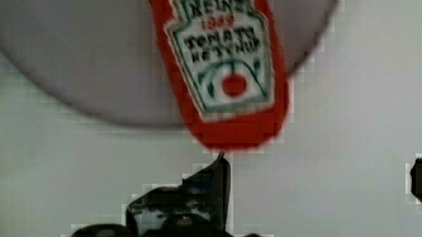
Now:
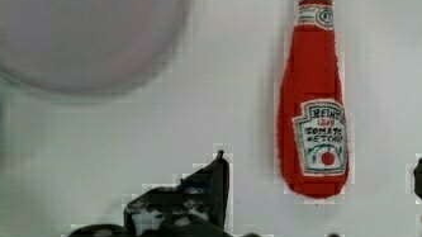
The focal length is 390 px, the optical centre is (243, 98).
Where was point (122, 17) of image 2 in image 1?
out of view
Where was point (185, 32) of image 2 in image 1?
out of view
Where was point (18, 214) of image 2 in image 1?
out of view
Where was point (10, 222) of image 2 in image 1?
out of view
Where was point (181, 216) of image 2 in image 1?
on the gripper
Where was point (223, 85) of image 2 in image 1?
out of view
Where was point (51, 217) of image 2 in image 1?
out of view
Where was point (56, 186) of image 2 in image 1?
out of view
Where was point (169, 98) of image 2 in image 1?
out of view
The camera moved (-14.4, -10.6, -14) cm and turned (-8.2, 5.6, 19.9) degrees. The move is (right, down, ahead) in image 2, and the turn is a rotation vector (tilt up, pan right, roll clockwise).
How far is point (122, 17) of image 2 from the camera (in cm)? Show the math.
Same point in image 1: out of view, so can't triangulate
Depth by eye ≈ 36.8 cm
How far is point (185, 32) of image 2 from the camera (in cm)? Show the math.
Same point in image 1: out of view, so can't triangulate
Depth by eye ≈ 38.8 cm
